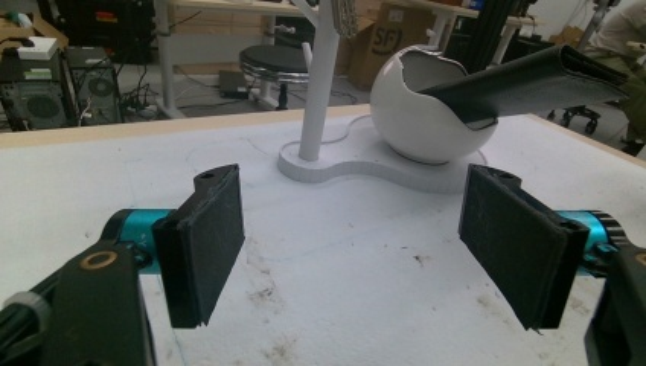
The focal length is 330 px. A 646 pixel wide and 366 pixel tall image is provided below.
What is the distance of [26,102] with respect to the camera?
110.5 centimetres

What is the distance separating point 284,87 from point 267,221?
1.000 m

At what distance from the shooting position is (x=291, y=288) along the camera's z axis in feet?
0.689

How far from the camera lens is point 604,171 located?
0.467 meters

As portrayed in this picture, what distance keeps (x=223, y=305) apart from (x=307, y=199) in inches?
4.89

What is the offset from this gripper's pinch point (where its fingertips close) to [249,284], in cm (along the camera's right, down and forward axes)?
(-5.6, 5.6, 9.4)

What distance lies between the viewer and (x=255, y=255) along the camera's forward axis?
0.228 m

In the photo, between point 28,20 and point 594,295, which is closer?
point 594,295

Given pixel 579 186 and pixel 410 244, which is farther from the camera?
pixel 579 186

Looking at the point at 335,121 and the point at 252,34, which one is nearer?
the point at 335,121

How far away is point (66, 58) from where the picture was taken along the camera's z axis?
1348 millimetres

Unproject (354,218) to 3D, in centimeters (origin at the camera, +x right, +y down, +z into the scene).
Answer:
(2.6, 3.0, 28.1)

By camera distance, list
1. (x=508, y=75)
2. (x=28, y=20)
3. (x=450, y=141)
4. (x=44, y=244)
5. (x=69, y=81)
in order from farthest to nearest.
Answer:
1. (x=28, y=20)
2. (x=69, y=81)
3. (x=450, y=141)
4. (x=508, y=75)
5. (x=44, y=244)

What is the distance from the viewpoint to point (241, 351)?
0.564 ft

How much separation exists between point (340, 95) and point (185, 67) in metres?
1.096

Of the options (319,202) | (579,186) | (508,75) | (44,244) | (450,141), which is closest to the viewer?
(44,244)

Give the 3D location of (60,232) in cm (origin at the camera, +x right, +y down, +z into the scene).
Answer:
(-17.4, 3.3, 21.6)

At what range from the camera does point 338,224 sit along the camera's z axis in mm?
271

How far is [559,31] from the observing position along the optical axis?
3721 mm

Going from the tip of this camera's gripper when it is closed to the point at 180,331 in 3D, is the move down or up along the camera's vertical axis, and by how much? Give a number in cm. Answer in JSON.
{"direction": "down", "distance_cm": 7.2}

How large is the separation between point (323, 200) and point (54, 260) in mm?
193

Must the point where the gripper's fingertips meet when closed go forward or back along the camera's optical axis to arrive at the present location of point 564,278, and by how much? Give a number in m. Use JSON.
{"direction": "back", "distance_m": 0.045}

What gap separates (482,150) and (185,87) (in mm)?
2058

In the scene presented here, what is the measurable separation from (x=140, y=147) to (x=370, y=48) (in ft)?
8.007

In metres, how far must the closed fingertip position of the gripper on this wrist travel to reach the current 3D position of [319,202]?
0.179

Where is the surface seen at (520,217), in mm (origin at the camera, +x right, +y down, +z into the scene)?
(48, 8, 79)

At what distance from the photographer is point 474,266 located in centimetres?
25.6
